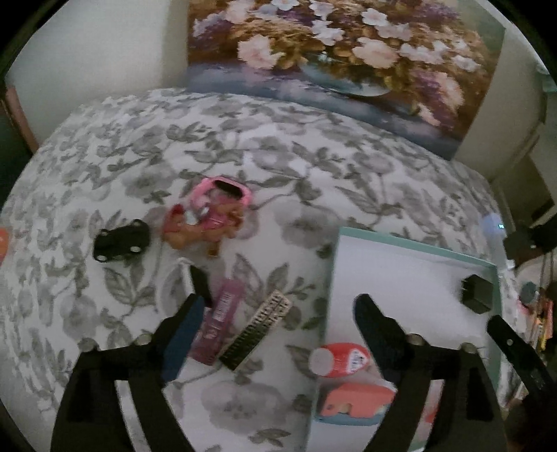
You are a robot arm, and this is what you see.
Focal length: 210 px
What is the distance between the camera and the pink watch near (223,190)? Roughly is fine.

The distance between the camera and the pink watch near (223,190) comes out to 24cm.

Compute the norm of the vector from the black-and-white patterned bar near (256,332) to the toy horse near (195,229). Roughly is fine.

The estimated distance from the toy horse near (195,229) to the black-and-white patterned bar near (256,332) is 10cm.

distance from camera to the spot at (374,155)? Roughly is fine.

In camera coordinates, the spot at (374,155) has a depth of 30cm.

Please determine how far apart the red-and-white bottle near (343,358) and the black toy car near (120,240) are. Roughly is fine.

Measured point to point, the red-and-white bottle near (343,358) and the black toy car near (120,240) are 23cm apart.

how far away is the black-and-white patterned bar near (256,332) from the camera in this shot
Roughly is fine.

The black-and-white patterned bar near (256,332) is at a depth of 16cm.

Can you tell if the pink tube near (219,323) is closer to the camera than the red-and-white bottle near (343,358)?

No

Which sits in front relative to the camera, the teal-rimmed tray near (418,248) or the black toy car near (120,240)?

In the depth comparison of the teal-rimmed tray near (418,248) and the black toy car near (120,240), the closer one is the black toy car.

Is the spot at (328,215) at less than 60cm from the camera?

Yes

